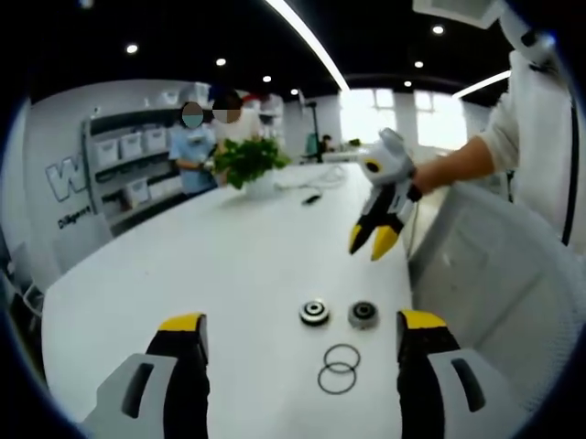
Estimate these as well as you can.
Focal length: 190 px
From the viewpoint of this photo, the surface at (351,223) is fifty-five centimetres away.
From the viewpoint of this photo, the surface at (407,133) is four hundred centimetres away.
From the viewpoint of this photo, the surface at (282,356) is twenty-one centimetres away.
From the viewpoint of this photo, the surface at (180,277) is thirty-eight centimetres away.
